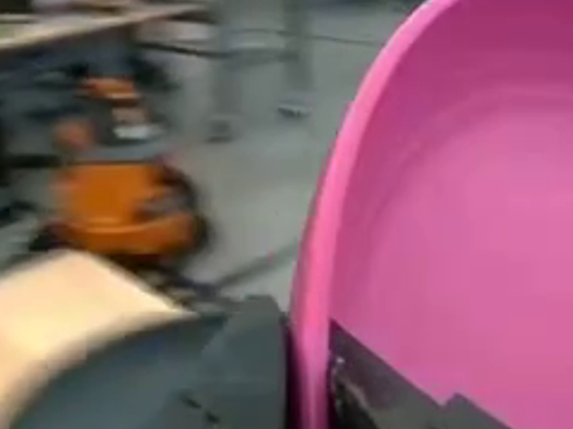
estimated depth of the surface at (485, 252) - 5.7 inches.
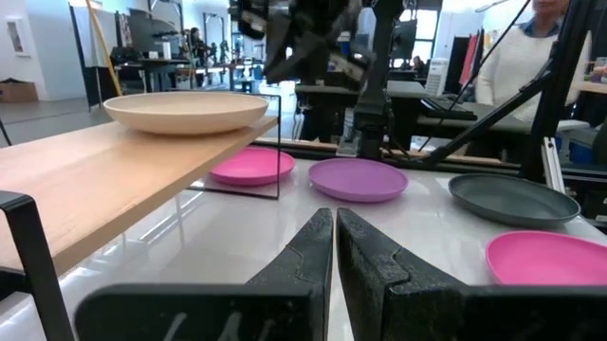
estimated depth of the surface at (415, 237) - 17.7 inches.
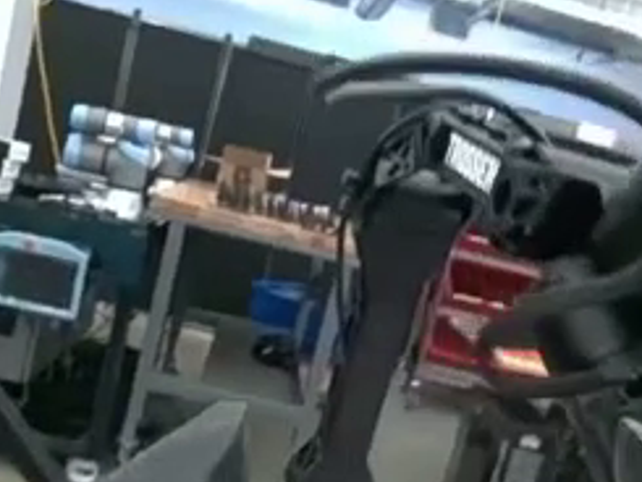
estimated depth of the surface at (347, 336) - 25.7 inches.
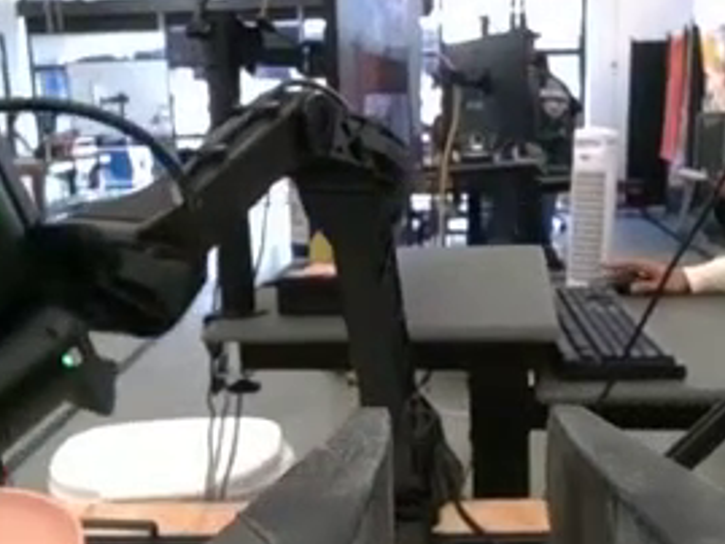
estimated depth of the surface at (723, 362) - 44.9 inches.
